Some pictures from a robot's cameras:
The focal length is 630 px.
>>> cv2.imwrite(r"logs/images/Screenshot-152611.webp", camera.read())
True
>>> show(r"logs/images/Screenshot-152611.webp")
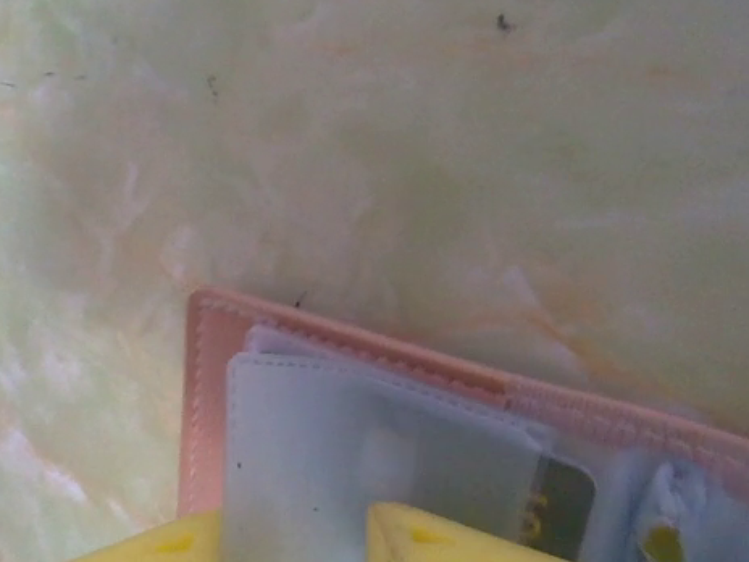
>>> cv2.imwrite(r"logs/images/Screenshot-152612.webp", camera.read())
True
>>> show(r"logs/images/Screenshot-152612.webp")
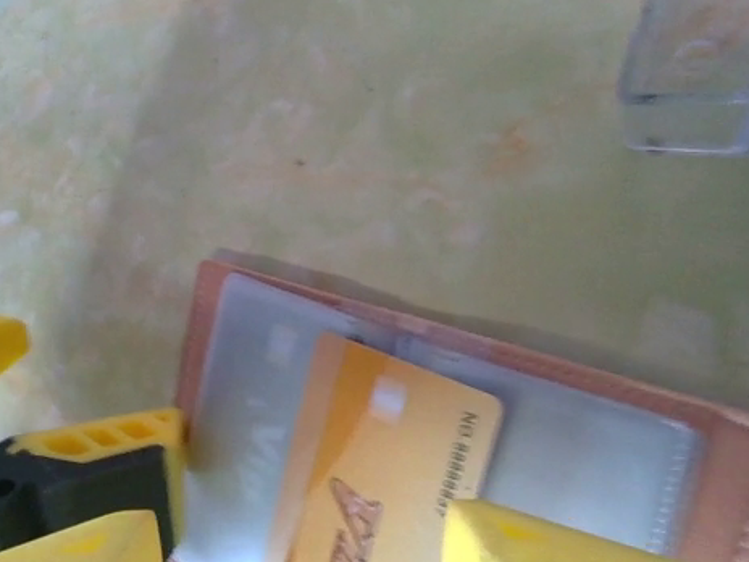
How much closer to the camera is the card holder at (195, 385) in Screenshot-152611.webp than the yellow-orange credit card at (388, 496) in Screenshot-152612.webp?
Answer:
3.7 cm
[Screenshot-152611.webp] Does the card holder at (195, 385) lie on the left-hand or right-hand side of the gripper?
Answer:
left
